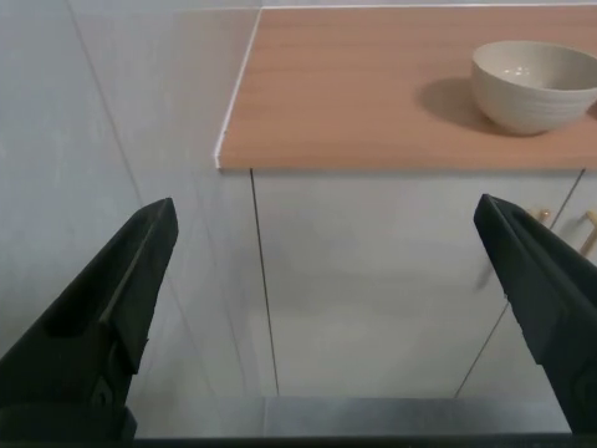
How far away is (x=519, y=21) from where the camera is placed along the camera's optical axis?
828 mm

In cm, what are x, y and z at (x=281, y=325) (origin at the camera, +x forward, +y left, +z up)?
(71.6, 2.9, -17.9)

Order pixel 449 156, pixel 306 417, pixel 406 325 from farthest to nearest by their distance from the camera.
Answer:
pixel 306 417 > pixel 406 325 > pixel 449 156

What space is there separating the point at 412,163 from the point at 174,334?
11.78 inches

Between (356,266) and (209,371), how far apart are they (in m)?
0.261

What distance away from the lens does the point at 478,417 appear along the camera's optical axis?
981mm

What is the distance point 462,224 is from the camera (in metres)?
0.534

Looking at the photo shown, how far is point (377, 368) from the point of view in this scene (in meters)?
0.828

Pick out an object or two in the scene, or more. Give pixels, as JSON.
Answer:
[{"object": "bowl", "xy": [540, 85]}]

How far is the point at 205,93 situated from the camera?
0.416m

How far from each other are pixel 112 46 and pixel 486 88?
1.281ft

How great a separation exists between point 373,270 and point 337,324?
15.5 centimetres

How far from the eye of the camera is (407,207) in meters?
0.514

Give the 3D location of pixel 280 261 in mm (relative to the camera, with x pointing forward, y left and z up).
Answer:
(594, 26, -55)

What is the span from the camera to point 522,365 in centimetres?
79.6

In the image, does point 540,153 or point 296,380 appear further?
point 296,380

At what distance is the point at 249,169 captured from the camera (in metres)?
0.475

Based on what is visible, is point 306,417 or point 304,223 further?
point 306,417
